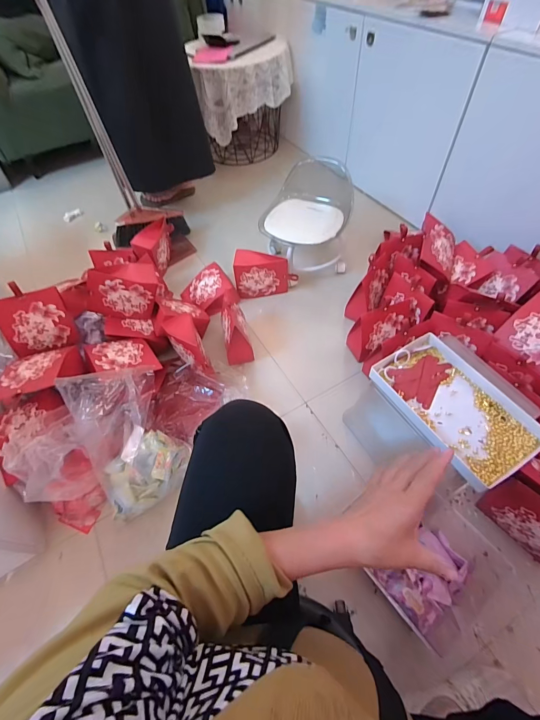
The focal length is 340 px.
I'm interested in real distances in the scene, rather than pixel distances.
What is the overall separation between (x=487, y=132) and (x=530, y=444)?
1.017 m

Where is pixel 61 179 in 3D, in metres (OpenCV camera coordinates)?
(-1.101, -0.954, 1.775)

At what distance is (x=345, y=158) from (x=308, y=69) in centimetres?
39.5

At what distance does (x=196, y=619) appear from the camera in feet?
0.954

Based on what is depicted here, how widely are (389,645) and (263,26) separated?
224.2 centimetres

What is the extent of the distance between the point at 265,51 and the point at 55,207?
1.165m

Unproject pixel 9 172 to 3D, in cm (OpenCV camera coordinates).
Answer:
(-128.1, -92.1, 165.0)

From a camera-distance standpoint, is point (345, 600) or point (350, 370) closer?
point (345, 600)

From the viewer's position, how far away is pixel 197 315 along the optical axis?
102.4cm

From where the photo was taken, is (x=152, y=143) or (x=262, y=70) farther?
(x=262, y=70)

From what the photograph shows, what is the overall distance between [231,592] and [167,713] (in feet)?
0.339

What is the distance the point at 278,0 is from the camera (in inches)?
55.22

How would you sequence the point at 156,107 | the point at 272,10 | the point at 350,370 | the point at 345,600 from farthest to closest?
1. the point at 272,10
2. the point at 156,107
3. the point at 350,370
4. the point at 345,600

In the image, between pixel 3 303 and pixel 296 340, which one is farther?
pixel 296 340

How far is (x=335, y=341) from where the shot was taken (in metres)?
1.087

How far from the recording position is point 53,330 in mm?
878

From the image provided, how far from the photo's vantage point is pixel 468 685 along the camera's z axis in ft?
1.856

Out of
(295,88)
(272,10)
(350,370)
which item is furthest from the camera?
(295,88)

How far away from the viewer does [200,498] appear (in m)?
0.464

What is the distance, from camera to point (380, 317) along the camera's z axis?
91.6cm

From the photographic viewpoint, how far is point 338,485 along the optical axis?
80.4cm

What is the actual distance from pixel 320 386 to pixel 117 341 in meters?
0.581

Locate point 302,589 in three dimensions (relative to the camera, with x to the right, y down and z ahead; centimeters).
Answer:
(6.8, 48.3, 70.7)
